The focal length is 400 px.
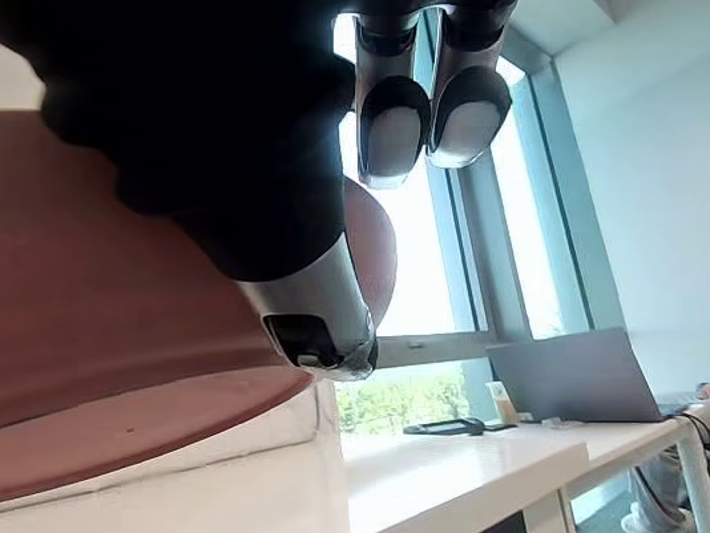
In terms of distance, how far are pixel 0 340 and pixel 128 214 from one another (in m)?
0.04

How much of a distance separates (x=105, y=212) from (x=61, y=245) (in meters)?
0.01

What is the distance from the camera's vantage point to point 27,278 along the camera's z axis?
0.07 metres

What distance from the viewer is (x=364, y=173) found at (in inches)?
4.65

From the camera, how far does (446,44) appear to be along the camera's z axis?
104mm

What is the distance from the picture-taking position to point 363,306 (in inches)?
3.55

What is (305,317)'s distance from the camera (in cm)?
7.6

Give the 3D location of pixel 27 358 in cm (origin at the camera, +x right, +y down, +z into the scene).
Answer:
(-6.6, 1.8, 7.5)

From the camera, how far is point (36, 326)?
75mm

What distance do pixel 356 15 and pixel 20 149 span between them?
71 mm

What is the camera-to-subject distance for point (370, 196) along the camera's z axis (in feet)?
0.40

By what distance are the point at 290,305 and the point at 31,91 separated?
80.0cm

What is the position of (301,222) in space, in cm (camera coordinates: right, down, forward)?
(-0.8, -0.7, 6.1)

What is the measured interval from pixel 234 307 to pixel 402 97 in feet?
0.23

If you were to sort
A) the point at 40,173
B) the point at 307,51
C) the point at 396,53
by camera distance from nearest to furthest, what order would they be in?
1. the point at 307,51
2. the point at 40,173
3. the point at 396,53

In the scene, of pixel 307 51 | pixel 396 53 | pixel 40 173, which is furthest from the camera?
pixel 396 53

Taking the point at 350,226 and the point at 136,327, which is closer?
the point at 136,327

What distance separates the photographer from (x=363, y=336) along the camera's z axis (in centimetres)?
9.2

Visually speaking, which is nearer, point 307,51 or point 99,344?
point 307,51

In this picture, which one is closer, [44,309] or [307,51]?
[307,51]

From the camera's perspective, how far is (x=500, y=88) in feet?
0.36

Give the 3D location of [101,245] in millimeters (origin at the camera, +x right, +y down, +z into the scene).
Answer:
(-48, -4, 74)
